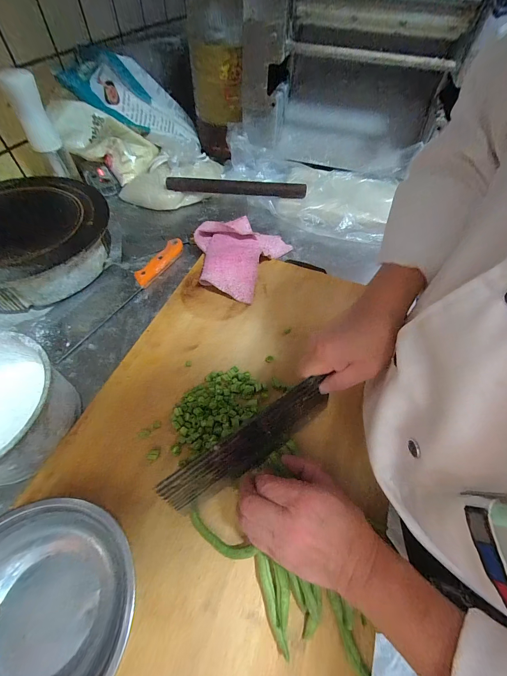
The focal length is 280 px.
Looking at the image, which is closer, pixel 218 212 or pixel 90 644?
pixel 90 644

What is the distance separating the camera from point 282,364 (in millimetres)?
391

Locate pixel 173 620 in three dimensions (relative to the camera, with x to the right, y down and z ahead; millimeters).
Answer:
(-70, 249, 251)

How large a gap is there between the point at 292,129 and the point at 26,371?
2.379ft

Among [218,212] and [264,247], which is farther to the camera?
[218,212]

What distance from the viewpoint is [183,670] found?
233 millimetres

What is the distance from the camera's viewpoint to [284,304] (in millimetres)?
466

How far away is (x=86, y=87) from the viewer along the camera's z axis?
1.862 ft

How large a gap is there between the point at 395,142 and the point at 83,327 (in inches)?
30.19

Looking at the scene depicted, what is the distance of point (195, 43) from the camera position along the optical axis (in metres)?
0.647

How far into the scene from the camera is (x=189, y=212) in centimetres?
62.6

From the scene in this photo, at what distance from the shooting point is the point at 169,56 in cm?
68.4

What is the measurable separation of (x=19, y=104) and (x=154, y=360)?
1.607 feet

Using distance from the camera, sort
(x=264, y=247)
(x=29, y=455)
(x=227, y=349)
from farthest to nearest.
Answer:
1. (x=264, y=247)
2. (x=227, y=349)
3. (x=29, y=455)

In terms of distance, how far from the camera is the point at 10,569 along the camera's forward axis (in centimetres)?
25.3

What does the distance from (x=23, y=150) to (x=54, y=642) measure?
72.9 centimetres

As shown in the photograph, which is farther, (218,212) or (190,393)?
(218,212)

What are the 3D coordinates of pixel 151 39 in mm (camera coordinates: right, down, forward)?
(-242, -710, 677)

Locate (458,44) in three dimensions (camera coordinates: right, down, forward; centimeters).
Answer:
(36.3, -52.0, 50.5)

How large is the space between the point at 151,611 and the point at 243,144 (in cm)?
82.0

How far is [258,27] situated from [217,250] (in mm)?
431

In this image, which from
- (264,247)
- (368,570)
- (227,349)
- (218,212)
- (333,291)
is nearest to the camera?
(368,570)

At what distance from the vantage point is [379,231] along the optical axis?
58.1 centimetres
